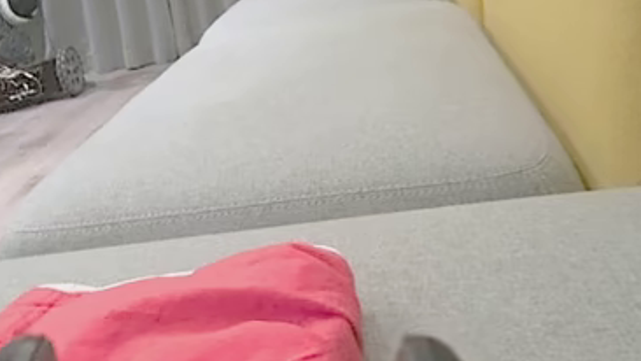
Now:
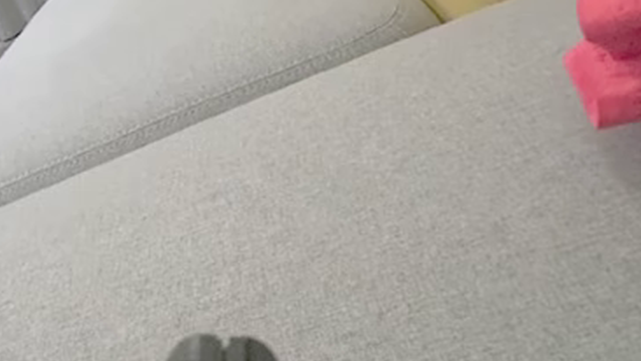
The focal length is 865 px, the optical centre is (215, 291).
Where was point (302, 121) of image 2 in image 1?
[452, 252]
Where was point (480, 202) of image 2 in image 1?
out of view
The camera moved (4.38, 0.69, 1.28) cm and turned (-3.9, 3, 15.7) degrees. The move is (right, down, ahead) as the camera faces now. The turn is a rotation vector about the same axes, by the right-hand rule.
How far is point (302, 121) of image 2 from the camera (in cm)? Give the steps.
Match in image 1: (452, 252)
Lens distortion: small
Corrected for the turn = (452, 252) rotated by (3.9, -3, -15.7) degrees = (379, 138)
Disparity in x = 379 − 302 = 77 px
Pixels from centre = 379 − 215 = 164 px
Depth = (focal length × move right − pixels from centre × move ahead) / disparity = (865 × 4.38 − 164 × 1.28) / 77 = (3788.7 − 209.92) / 77 = 3578.78 / 77 = 46.5 cm
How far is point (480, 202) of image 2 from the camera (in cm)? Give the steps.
Match in image 1: out of view, so can't triangulate
Depth ≈ 32.2 cm
